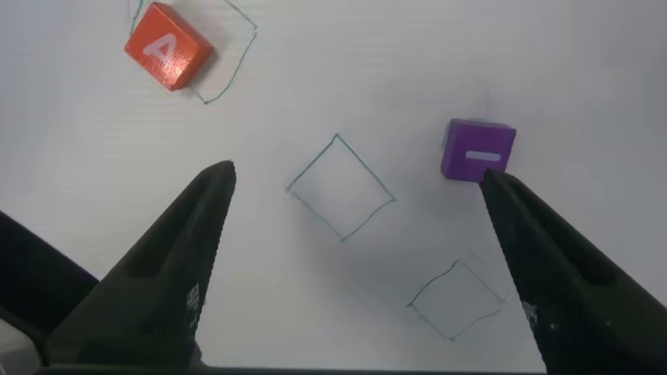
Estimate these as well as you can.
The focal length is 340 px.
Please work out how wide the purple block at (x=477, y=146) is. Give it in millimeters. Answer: It measures about 31 millimeters.
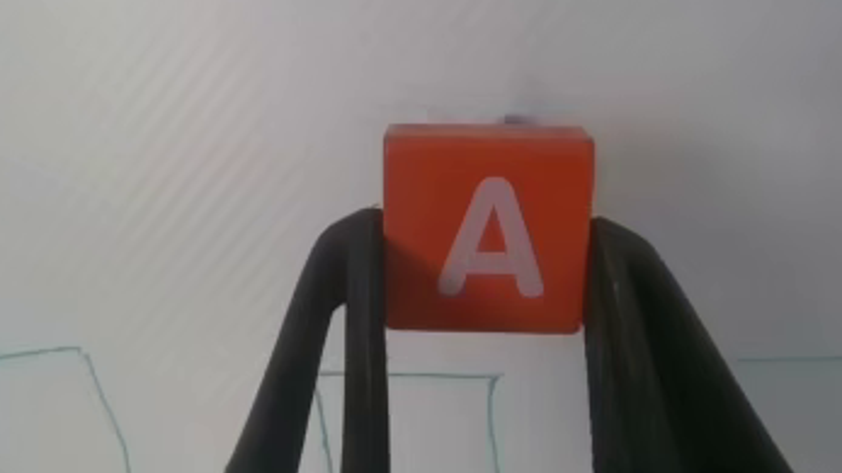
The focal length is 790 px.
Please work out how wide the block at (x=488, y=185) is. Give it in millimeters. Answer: It measures about 29 millimeters.
